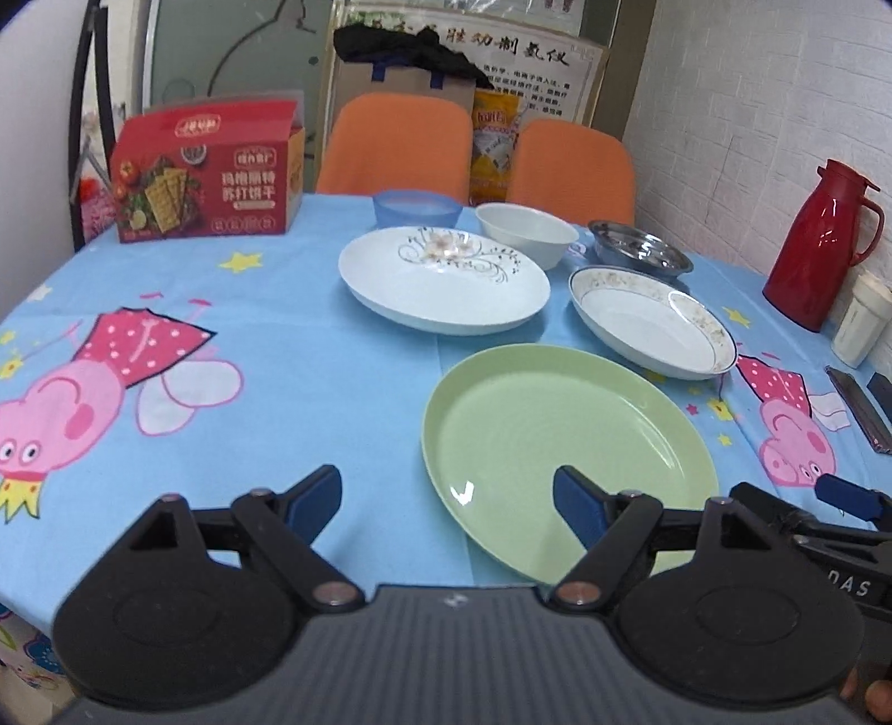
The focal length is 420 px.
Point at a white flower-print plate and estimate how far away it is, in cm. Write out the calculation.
Location: (444, 278)
Edge pixels: (339, 259), (546, 302)
Span in pixels = sqrt((546 - 339)^2 + (302 - 259)^2) = 211 px
Real span: about 17.0 cm
Distance = focal length * real span / span in pixels = 420 * 17.0 / 211 = 33.8 cm
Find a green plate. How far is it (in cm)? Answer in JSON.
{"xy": [569, 441], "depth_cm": 24.0}
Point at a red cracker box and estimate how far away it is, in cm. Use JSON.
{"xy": [209, 177], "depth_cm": 34.5}
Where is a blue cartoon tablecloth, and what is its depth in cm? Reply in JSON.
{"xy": [268, 312], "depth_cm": 29.3}
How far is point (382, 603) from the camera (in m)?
0.057
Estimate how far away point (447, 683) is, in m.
0.041
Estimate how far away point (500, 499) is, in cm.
20.1
